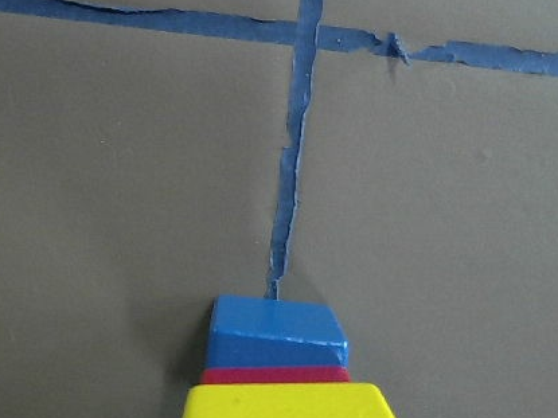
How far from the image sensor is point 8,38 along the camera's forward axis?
25.4 centimetres

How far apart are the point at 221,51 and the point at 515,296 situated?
0.540 ft

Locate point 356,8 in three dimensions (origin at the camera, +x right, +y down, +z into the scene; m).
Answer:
(0.033, -0.084, 0.262)

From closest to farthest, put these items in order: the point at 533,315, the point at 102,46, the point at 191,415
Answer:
the point at 191,415 < the point at 102,46 < the point at 533,315

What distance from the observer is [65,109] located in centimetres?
25.9

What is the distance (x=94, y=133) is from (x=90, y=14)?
50mm

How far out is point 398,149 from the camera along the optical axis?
0.27 meters

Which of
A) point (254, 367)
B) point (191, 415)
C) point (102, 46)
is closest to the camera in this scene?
point (191, 415)

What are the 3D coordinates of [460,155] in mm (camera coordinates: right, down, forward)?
(77, -23, 271)

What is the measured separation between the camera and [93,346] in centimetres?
27.0

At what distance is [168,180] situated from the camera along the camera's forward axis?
0.27 metres

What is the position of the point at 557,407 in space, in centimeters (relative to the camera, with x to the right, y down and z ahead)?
(12.1, 8.6, 28.6)

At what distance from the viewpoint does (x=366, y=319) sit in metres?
0.28

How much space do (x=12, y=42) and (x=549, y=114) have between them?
0.753 feet

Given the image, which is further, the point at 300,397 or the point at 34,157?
the point at 34,157

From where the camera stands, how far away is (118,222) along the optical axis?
0.870 feet

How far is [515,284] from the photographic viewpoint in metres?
0.28

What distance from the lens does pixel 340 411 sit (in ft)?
0.54

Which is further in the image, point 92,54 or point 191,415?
point 92,54

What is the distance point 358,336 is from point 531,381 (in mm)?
78

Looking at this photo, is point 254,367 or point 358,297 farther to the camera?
point 358,297

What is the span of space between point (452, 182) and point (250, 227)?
88 millimetres

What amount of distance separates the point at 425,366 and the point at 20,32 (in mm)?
225
